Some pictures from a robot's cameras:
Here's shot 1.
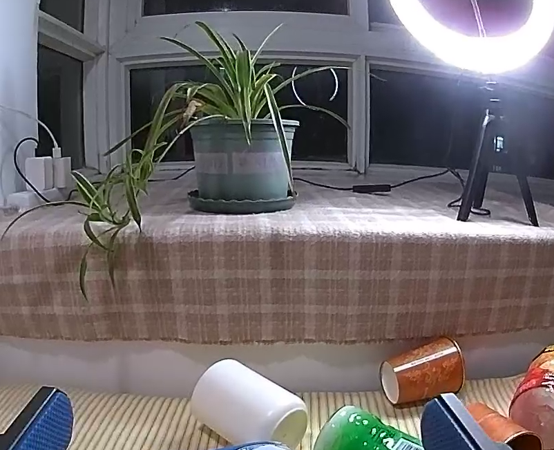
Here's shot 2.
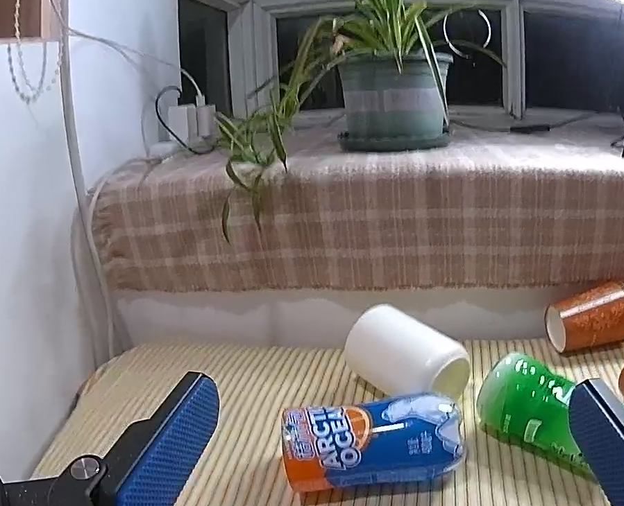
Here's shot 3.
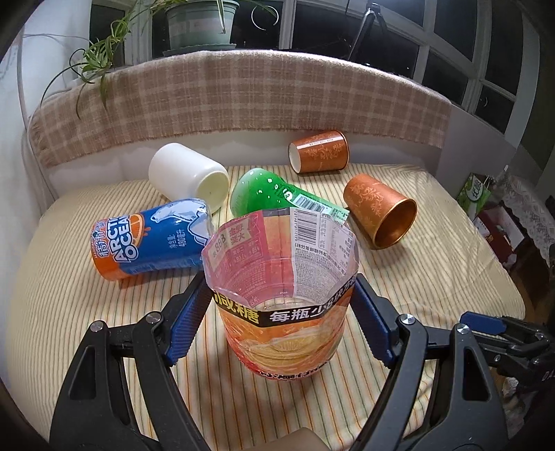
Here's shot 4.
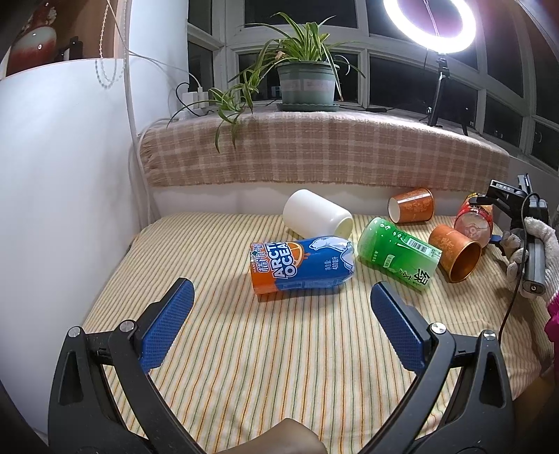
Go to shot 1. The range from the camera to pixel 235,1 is 1089 mm.
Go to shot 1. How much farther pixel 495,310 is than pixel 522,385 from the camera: 116 mm.
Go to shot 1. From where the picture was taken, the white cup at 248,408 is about 344 mm away.
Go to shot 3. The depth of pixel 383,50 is 831 mm.
